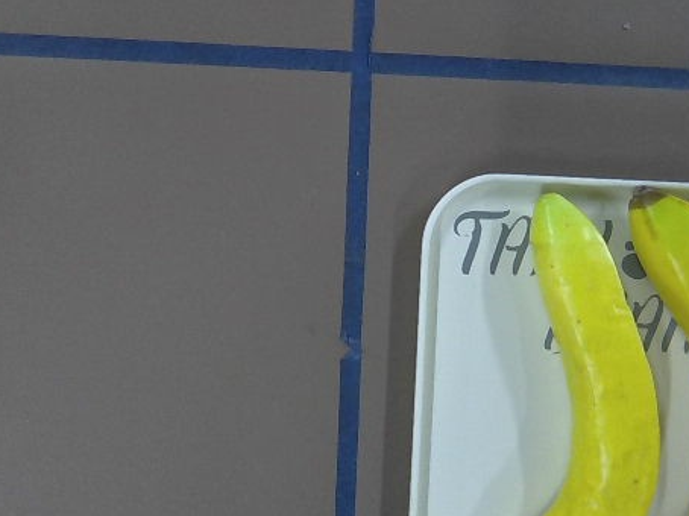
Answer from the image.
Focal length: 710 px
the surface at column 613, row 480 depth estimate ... 33.1 cm
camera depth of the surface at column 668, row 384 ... 36.6 cm
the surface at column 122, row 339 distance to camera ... 33.2 cm
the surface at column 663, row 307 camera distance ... 36.2 cm
